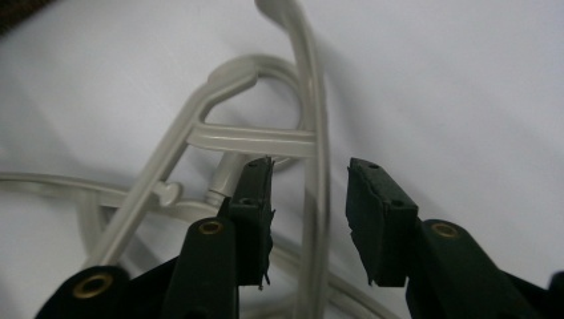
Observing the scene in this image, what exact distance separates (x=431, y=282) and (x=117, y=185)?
0.462 ft

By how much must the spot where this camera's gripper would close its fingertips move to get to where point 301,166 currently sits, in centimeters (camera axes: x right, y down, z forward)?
(0.1, -0.3, 3.0)

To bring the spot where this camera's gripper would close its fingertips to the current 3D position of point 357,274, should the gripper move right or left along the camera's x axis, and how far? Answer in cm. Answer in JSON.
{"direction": "right", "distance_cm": 2.5}

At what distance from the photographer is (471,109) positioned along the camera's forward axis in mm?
147

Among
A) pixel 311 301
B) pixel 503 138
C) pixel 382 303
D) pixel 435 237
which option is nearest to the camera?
pixel 435 237

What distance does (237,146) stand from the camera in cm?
9.1

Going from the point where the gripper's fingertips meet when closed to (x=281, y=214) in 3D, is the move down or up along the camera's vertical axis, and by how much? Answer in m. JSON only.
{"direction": "down", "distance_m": 0.020}

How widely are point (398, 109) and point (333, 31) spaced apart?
5.7 centimetres

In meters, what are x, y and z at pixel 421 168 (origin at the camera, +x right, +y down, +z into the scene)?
(0.068, 0.004, 0.141)

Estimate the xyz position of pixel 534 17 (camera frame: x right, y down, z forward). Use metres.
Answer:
(0.139, -0.078, 0.158)

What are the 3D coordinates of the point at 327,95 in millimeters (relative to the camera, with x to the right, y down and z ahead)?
(24, -34, 151)

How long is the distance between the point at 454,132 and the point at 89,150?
18.6 centimetres

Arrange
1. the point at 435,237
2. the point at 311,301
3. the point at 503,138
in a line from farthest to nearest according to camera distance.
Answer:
the point at 503,138
the point at 311,301
the point at 435,237

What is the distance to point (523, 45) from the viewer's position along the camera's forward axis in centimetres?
15.5

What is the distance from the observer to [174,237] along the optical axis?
135 mm

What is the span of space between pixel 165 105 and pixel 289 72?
2.67 inches

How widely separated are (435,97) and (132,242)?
167 mm

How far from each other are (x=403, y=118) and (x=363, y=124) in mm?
21

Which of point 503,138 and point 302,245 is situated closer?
point 302,245

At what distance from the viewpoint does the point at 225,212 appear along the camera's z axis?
0.08 m

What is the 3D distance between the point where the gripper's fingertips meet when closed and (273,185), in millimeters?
32

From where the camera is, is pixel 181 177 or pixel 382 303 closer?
pixel 382 303

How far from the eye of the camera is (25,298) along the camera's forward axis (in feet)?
0.43

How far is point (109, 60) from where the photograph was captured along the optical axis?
0.529 feet

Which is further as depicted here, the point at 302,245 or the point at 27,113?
the point at 27,113

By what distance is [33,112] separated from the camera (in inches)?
6.09

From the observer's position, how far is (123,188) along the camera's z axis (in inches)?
5.35
